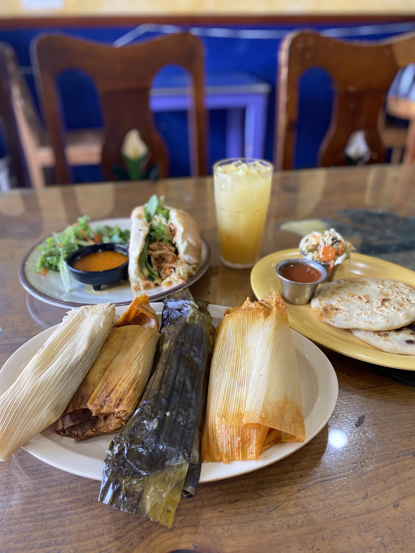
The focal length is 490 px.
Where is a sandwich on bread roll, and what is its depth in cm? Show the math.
Position in the image: (161, 245)
Edges: (157, 284), (162, 199)
Span in the image = sqrt((162 - 157)^2 + (284 - 199)^2) = 85 px
Actual span: about 10.6 cm
Depth = focal length * actual span / span in the image = 490 * 10.6 / 85 = 61.1 cm
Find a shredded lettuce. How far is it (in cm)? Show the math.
Position in the image: (74, 243)
Edges: (36, 264), (118, 226)
Span in the image = sqrt((118 - 36)^2 + (264 - 226)^2) = 90 px
Actual span: about 12.3 cm
Depth = focal length * actual span / span in the image = 490 * 12.3 / 90 = 67.0 cm
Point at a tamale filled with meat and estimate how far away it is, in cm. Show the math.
Position in the image: (164, 420)
Edges: (139, 515), (189, 291)
Span in the image = sqrt((189 - 139)^2 + (515 - 291)^2) = 230 px
Actual span: about 18.5 cm
Depth = focal length * actual span / span in the image = 490 * 18.5 / 230 = 39.4 cm
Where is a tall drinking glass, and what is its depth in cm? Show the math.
Position in the image: (241, 209)
Edges: (239, 267), (243, 159)
Span in the image = sqrt((243 - 239)^2 + (267 - 159)^2) = 108 px
Actual span: about 14.0 cm
Depth = focal length * actual span / span in the image = 490 * 14.0 / 108 = 63.5 cm
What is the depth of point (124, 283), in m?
0.610
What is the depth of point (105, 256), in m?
0.639
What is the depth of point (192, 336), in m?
0.464
